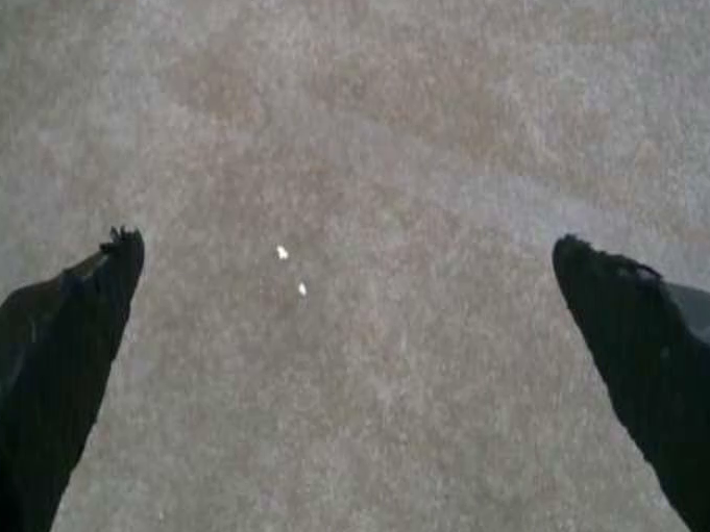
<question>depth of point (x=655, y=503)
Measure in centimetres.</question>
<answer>about 35.3 cm</answer>
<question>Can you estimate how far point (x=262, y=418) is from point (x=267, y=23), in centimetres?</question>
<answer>about 30.3 cm</answer>
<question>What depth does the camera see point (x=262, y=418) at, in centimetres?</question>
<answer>about 34.9 cm</answer>
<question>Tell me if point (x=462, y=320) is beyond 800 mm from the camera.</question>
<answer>no</answer>
